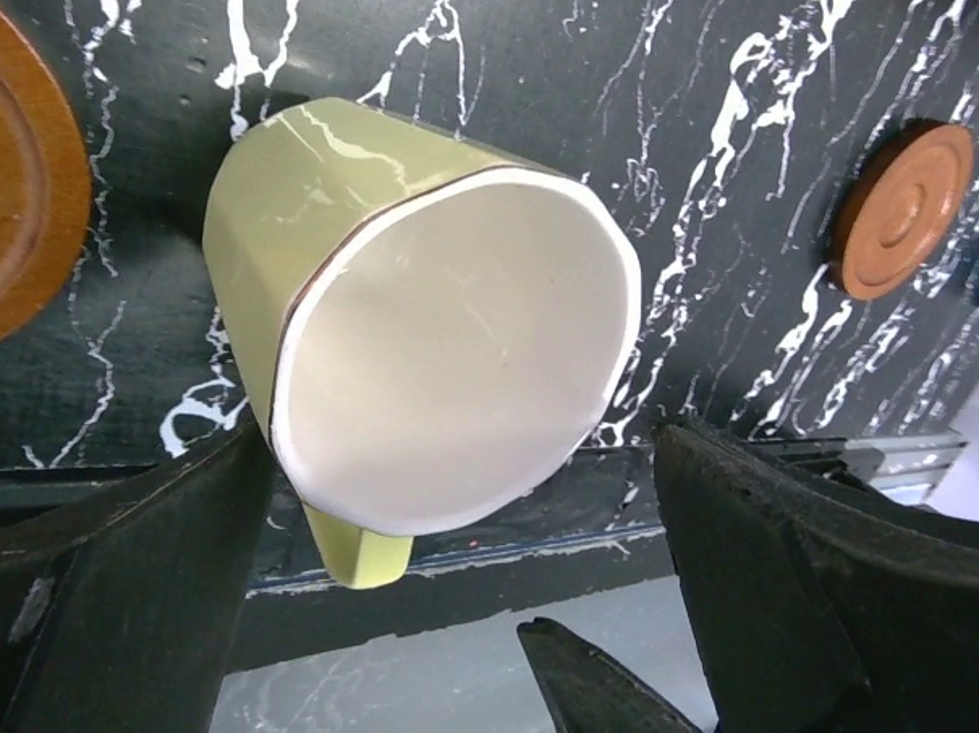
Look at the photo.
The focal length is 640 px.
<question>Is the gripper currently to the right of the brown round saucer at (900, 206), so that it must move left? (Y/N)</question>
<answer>N</answer>
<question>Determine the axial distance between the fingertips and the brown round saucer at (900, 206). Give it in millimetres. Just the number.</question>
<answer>228</answer>
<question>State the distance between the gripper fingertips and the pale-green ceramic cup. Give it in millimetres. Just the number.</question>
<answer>11</answer>
